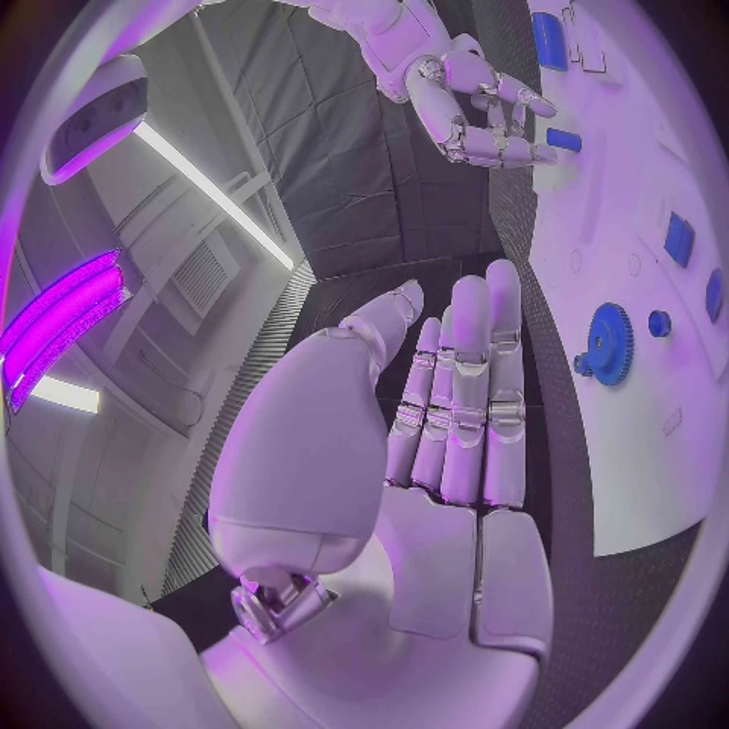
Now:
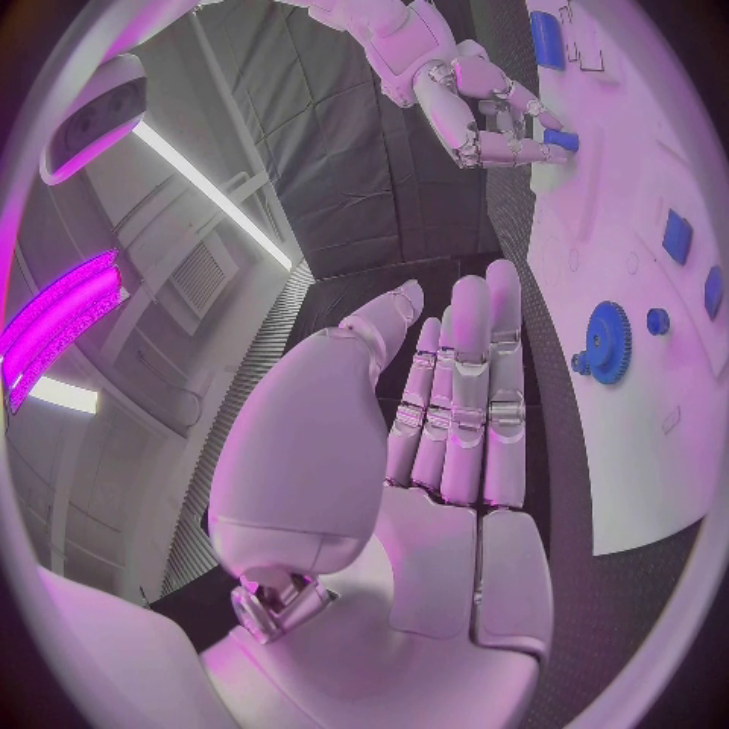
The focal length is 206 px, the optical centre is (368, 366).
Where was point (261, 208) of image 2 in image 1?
[263, 208]
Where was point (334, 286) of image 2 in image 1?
[336, 286]
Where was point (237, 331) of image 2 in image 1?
[239, 331]
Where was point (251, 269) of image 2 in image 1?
[253, 269]
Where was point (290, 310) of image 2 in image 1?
[292, 310]
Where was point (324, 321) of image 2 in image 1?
[325, 321]
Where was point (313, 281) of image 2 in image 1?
[315, 281]
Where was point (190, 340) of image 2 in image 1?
[192, 340]
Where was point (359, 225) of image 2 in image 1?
[360, 225]
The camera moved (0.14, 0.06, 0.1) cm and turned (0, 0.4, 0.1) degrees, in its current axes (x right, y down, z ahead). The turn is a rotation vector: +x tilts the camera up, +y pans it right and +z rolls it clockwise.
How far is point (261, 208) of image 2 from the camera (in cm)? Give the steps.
In image 1: (263, 208)
Lens distortion: too large to triangulate
Depth ≈ 193.8 cm
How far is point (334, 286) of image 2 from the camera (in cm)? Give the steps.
In image 1: (336, 286)
Lens distortion: too large to triangulate
Depth ≈ 138.4 cm
